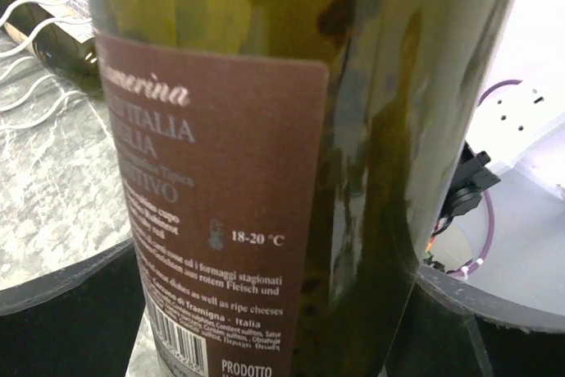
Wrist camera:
which way to nudge the arm for the bottle at (62,47), left or right
Answer: Left.
how far forward along the gripper's pointing direction is the bottle at (62,47) relative to the finger tips
Answer: 31.5 centimetres.
